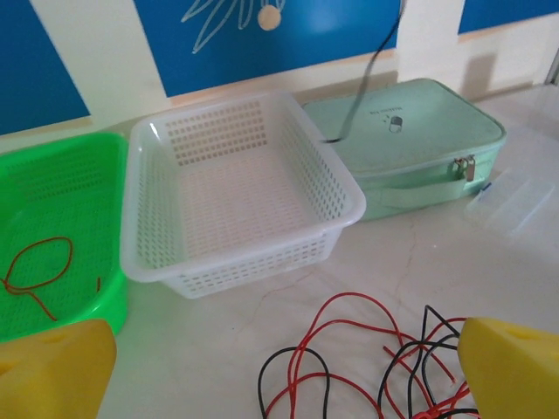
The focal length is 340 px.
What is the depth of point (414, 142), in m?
0.468
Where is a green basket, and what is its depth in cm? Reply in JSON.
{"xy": [61, 187], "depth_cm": 58.6}
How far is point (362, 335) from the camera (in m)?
0.368
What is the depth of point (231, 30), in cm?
53.0
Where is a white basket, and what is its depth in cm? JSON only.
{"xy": [238, 196], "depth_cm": 54.8}
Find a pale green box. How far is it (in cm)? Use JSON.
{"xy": [420, 148], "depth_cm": 45.6}
